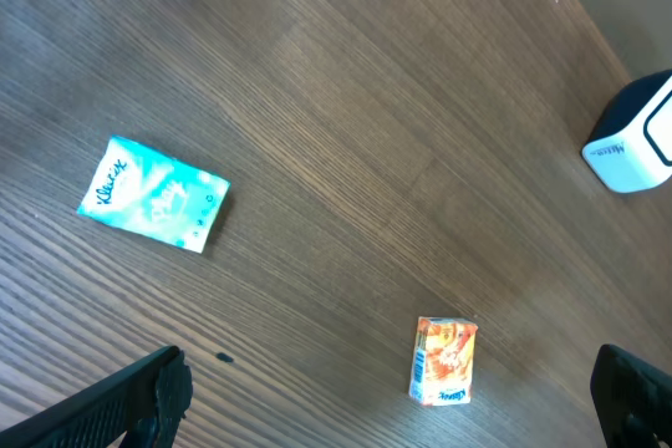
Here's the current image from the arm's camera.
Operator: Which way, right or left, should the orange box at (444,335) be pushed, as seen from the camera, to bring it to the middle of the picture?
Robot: Left
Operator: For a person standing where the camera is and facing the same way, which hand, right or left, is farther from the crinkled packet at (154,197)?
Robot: Right
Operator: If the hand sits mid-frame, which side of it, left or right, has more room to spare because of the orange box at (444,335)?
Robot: Left
